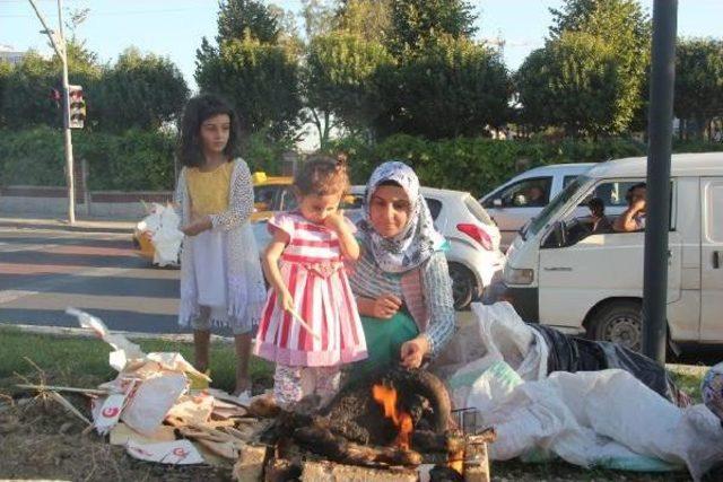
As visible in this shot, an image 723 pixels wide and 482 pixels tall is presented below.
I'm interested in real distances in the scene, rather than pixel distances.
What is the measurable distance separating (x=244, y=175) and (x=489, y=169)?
18.7 meters

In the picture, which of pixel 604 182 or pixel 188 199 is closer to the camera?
pixel 188 199

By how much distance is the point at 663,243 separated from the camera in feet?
15.9

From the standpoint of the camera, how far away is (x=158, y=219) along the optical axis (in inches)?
598

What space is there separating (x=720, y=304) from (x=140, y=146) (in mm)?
23506

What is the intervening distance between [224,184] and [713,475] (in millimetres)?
3089

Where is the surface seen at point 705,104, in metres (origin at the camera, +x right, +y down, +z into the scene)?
(11.05, -4.39, 27.33)

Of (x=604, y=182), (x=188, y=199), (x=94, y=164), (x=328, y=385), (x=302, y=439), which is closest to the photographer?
(x=302, y=439)

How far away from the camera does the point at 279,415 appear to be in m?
3.54

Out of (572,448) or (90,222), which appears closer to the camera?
(572,448)

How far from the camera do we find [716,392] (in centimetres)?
395

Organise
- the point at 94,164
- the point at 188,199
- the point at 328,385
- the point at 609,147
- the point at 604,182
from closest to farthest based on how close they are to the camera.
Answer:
the point at 328,385, the point at 188,199, the point at 604,182, the point at 609,147, the point at 94,164

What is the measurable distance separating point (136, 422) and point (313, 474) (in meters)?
1.47

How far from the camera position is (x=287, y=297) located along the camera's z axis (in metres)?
3.78

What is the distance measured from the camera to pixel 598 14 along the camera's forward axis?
101 ft

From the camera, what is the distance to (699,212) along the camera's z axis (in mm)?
7074

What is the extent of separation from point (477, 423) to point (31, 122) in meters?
32.0

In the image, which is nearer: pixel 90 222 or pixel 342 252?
pixel 342 252

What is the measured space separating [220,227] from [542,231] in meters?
3.53

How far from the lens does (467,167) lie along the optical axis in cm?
2350

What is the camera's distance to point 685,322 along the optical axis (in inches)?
279

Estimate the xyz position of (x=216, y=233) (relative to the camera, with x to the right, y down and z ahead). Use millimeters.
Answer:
(-869, -47, 5094)

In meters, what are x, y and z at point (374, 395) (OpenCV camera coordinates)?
(0.06, 0.66, 3.64)
